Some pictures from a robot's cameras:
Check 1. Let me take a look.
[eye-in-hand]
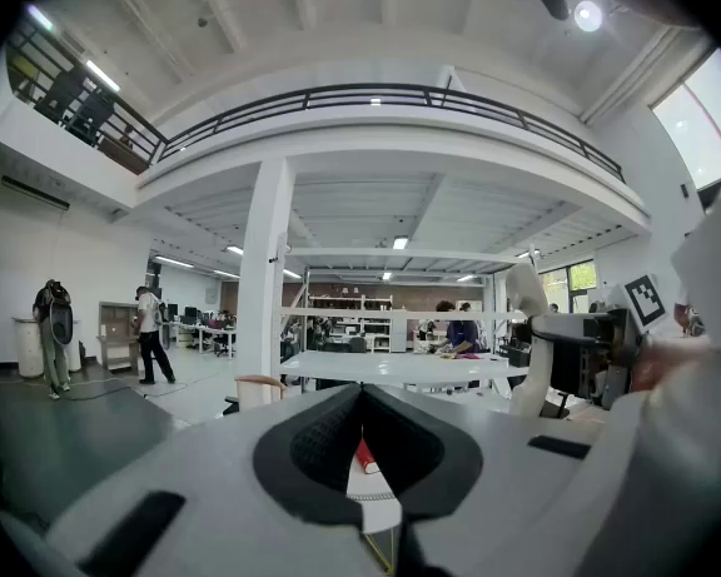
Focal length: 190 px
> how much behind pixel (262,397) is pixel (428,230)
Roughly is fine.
about 2.1m
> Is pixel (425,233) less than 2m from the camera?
no
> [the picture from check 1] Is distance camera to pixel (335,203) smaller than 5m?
yes
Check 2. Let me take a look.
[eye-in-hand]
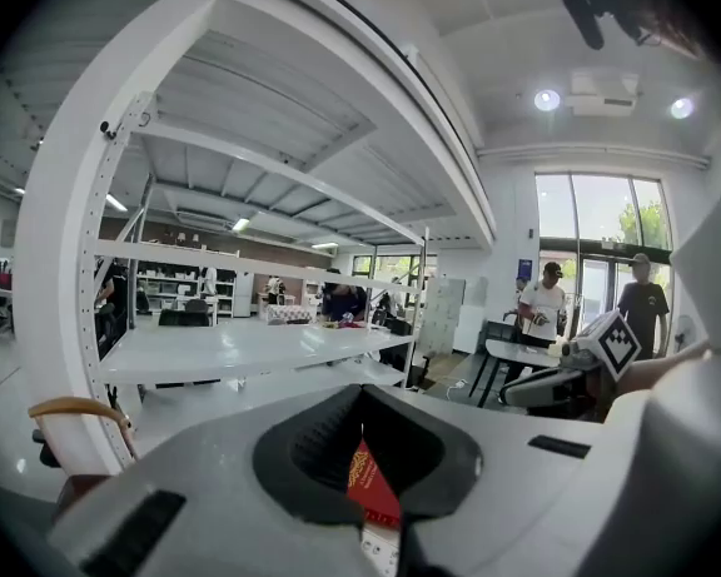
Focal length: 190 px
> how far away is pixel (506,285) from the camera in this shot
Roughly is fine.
about 3.5m
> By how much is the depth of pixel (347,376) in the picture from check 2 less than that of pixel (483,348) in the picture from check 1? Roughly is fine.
0.5m
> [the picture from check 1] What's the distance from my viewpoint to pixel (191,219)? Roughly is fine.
about 2.6m
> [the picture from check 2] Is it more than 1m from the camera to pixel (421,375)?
yes
